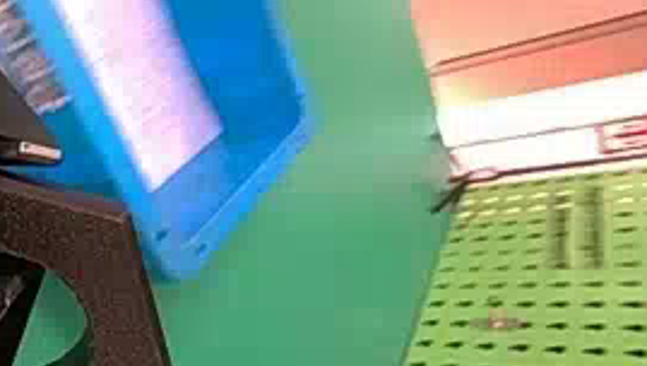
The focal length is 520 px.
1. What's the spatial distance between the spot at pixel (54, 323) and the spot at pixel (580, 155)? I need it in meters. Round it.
1.38m
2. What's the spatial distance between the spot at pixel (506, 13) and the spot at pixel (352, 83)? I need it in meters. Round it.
1.61m
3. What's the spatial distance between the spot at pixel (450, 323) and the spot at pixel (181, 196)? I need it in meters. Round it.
0.65m
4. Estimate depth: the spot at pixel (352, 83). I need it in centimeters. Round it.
78cm
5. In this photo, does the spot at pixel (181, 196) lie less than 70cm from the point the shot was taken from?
yes
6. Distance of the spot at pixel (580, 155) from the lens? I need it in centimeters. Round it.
142cm
